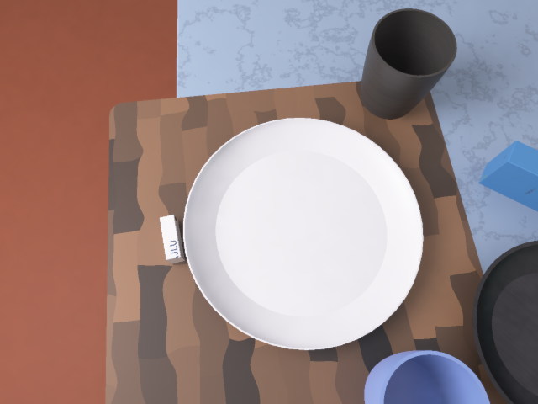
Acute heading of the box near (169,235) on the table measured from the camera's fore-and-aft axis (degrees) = 16 deg
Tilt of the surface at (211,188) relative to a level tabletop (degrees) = 29 deg
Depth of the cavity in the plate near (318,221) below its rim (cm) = 2.3 cm
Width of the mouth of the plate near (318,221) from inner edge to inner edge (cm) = 27.6 cm
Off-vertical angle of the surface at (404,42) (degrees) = 6 deg
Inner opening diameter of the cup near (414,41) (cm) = 9.1 cm
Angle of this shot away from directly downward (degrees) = 19 deg
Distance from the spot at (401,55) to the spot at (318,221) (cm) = 25.3 cm
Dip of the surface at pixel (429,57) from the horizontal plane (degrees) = 84 deg
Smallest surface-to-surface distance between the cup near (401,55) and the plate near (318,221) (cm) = 4.7 cm
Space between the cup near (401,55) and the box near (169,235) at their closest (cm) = 28.7 cm
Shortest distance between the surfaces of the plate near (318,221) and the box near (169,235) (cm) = 0.6 cm
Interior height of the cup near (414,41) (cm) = 9.9 cm
